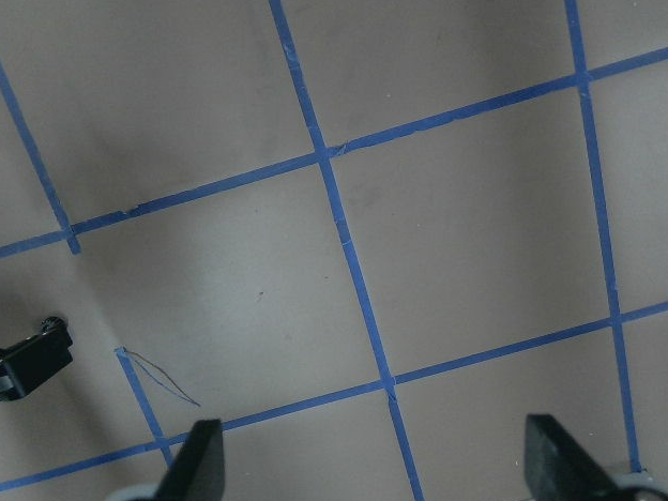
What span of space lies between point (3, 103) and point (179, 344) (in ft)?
0.87

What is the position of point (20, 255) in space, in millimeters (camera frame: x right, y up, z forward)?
(-294, -5, 466)

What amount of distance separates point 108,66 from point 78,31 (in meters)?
0.04

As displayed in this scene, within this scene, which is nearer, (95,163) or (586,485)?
(586,485)

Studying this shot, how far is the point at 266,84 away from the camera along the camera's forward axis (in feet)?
1.41

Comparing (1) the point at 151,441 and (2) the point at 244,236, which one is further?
(1) the point at 151,441

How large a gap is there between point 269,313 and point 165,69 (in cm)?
24.0

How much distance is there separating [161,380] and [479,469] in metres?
0.35

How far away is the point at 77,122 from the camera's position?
435mm

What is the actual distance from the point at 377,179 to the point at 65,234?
0.962 feet

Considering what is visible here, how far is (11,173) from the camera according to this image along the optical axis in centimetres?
44.6

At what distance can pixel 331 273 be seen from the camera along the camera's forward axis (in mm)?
479

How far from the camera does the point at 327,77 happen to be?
0.43 metres

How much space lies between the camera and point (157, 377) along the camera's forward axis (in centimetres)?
50.5

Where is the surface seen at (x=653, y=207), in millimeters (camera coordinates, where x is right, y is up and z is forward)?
(303, 41, 470)

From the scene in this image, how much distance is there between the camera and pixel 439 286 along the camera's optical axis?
1.593ft

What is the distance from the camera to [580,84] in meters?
0.44

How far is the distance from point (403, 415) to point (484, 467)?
0.373 feet

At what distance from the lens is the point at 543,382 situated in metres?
0.52

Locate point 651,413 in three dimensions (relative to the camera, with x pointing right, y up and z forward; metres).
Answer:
(0.341, -0.176, 0.532)

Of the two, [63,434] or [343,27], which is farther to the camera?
[63,434]

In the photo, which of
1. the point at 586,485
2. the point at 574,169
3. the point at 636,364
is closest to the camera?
the point at 586,485

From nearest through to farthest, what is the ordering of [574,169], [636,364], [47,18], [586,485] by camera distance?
[586,485] < [47,18] < [574,169] < [636,364]
